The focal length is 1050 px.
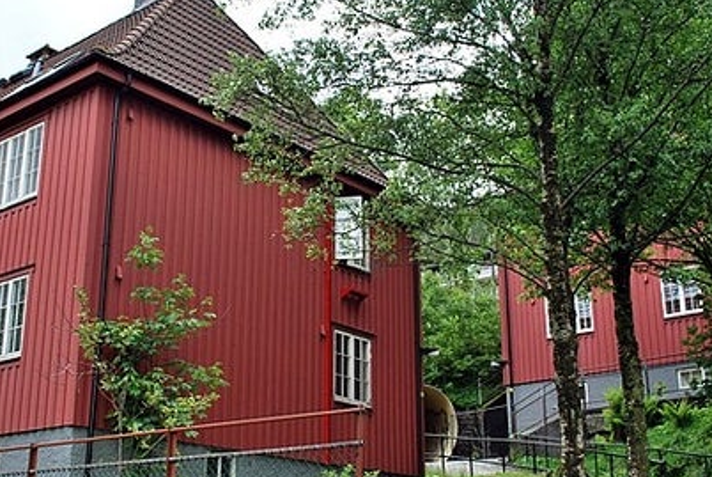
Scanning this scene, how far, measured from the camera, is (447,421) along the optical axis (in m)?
24.2

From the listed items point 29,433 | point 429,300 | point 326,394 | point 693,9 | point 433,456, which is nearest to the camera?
point 693,9

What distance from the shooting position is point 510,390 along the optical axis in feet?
98.0

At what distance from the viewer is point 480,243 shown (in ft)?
47.6

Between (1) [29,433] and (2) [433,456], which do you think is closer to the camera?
(1) [29,433]

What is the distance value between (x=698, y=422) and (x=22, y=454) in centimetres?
1335

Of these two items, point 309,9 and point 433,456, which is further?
point 433,456

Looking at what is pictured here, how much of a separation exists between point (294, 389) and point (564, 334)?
6888 mm

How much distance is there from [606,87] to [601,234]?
255cm

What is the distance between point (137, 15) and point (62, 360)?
787cm

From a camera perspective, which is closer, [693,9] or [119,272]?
[693,9]

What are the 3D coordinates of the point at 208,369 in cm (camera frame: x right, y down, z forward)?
(-217, 192, 1532)

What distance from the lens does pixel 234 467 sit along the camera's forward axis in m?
15.8

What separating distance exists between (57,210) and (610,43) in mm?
8345

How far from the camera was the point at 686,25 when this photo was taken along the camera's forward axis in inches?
504

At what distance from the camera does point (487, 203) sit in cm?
1372

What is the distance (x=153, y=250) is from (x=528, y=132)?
5.62 meters

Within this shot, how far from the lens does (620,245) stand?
14.0m

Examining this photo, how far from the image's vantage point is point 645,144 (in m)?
12.0

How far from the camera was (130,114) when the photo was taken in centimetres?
1617

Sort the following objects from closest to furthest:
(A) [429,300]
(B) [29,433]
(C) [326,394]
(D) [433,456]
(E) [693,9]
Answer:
(E) [693,9]
(B) [29,433]
(C) [326,394]
(D) [433,456]
(A) [429,300]

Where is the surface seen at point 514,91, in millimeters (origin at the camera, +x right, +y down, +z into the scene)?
(1839, -1714, 12422)

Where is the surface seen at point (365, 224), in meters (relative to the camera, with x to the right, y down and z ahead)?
(0.13, -0.19, 14.34)
